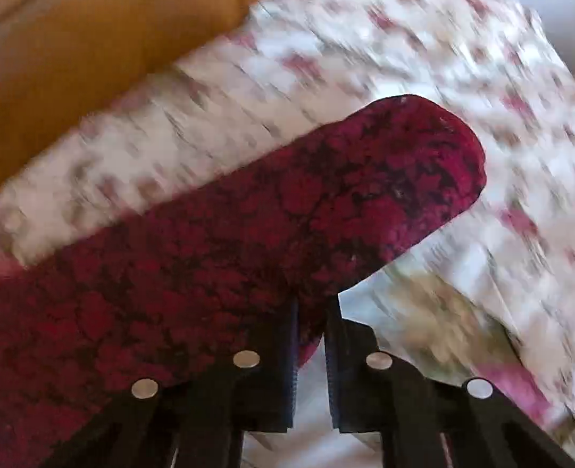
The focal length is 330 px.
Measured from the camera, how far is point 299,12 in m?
0.302

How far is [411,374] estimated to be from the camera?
0.069 m

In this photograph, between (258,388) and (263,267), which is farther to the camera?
(263,267)

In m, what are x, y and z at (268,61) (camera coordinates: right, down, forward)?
(-0.020, -0.161, 0.275)

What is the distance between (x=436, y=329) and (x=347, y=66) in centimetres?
23.2

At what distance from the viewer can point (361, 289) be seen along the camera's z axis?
16.1cm

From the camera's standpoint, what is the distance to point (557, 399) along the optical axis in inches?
4.09

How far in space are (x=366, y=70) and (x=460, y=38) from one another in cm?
10.1

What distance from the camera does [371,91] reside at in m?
0.243

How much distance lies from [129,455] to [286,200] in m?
0.129

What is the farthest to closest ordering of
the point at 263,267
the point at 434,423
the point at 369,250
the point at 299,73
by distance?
the point at 299,73 → the point at 263,267 → the point at 369,250 → the point at 434,423

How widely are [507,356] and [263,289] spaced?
0.407 ft

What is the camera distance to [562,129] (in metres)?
0.203

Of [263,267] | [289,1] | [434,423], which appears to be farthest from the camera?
[289,1]

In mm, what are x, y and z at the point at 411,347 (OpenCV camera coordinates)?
(58, 55, 140)

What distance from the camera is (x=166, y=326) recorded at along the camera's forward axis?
0.135 meters

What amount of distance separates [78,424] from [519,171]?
1.010 ft

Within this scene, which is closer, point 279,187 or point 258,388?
point 258,388

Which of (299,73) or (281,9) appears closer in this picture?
(299,73)

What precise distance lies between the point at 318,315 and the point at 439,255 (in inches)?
3.49

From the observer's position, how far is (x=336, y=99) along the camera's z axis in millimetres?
240

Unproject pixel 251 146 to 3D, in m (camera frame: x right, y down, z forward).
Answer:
(-0.025, -0.061, 0.221)

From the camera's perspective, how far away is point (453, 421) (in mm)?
60
